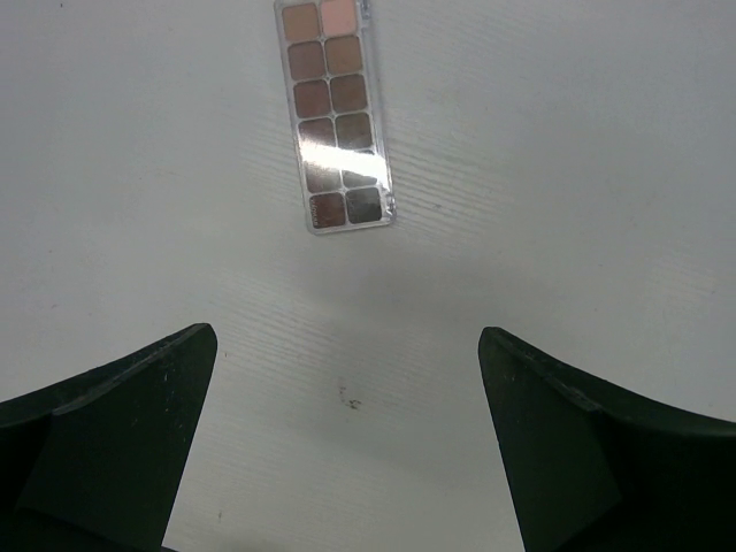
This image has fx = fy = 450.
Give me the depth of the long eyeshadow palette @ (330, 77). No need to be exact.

Around 25 cm.

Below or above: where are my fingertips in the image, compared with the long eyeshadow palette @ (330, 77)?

Below.

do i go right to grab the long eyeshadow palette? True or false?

False.

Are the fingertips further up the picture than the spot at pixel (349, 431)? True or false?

True.

